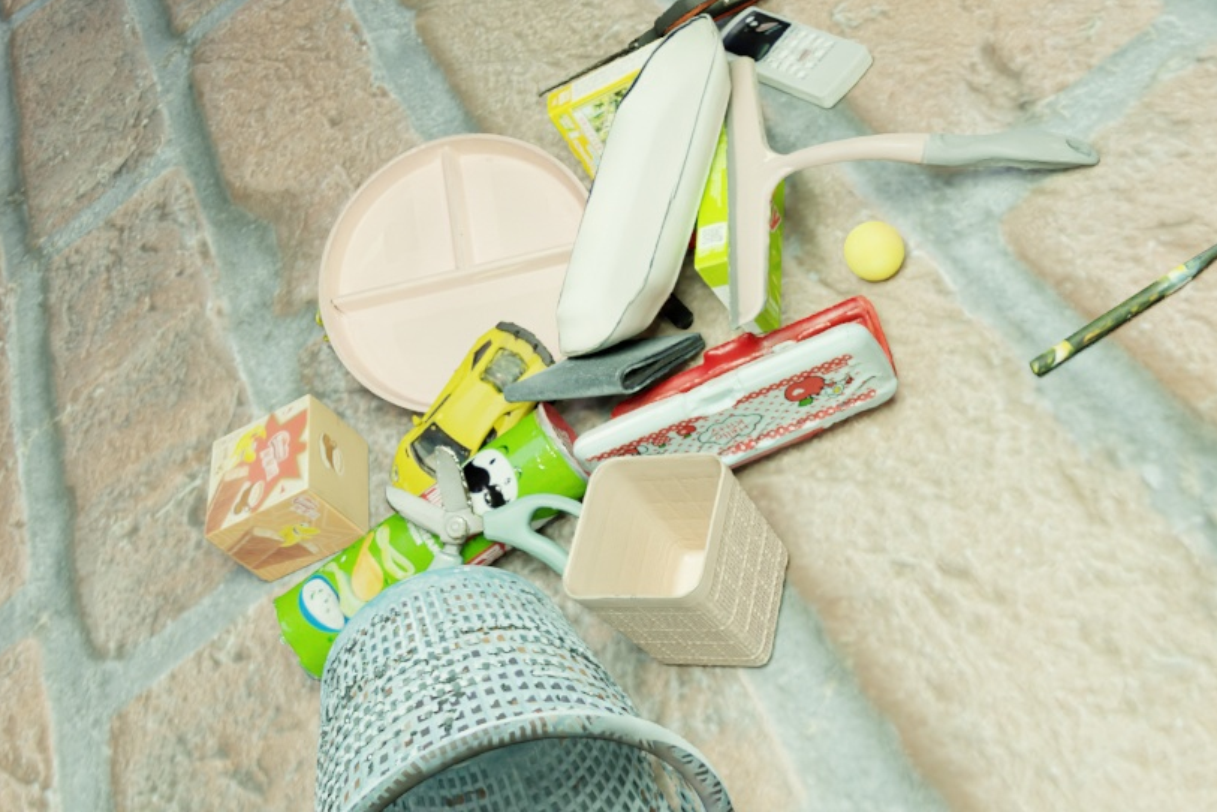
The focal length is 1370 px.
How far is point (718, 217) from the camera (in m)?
0.969
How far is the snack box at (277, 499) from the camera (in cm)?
104.2
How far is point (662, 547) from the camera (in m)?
0.760
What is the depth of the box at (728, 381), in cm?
88.2
